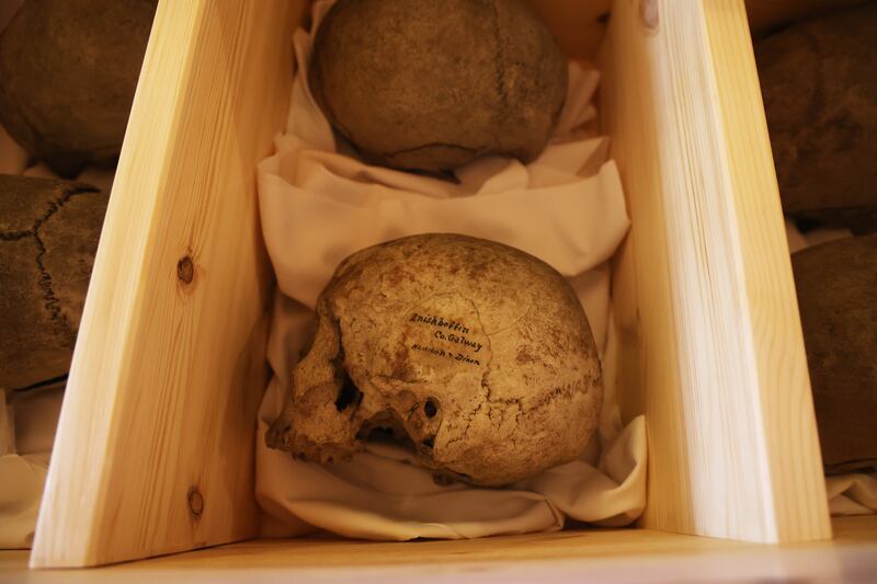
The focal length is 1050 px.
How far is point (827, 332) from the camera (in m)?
0.715
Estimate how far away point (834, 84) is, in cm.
81.3
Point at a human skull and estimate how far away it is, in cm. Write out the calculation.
Position in the image: (447, 363)
Opposite edges: (299, 363), (599, 363)
Apparent span = 599 - 299 = 300 px
Physical span ≈ 18.8 cm
Distance from the camera = focal length * physical span / apparent span = 1050 * 18.8 / 300 = 65.8 cm
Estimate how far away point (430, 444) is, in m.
0.655
